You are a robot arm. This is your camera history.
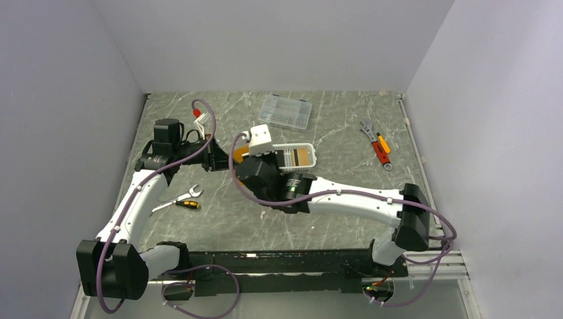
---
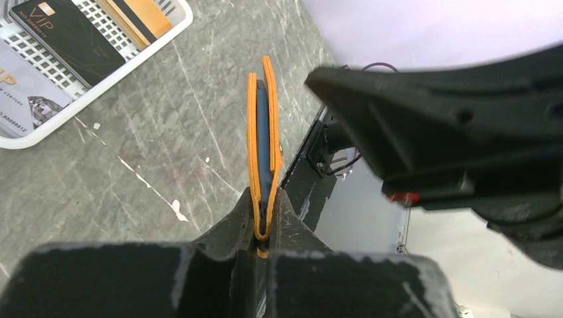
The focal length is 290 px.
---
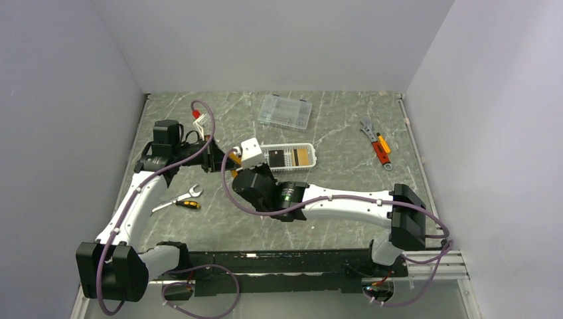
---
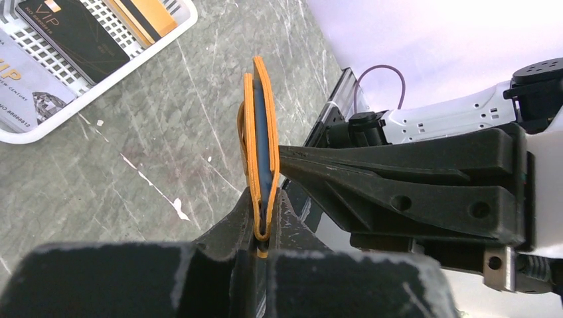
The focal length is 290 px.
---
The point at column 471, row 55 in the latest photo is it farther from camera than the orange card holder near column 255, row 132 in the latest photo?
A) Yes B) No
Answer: A
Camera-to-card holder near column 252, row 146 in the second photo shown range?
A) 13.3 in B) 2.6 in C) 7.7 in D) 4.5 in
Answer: D
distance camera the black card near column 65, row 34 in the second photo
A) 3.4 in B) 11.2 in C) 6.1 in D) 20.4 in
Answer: B
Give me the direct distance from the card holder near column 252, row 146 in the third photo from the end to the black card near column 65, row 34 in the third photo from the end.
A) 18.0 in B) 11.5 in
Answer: B
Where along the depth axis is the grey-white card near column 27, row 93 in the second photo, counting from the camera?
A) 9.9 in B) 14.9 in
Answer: A
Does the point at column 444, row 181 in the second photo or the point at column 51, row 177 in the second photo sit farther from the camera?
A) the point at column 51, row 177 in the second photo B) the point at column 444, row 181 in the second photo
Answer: A
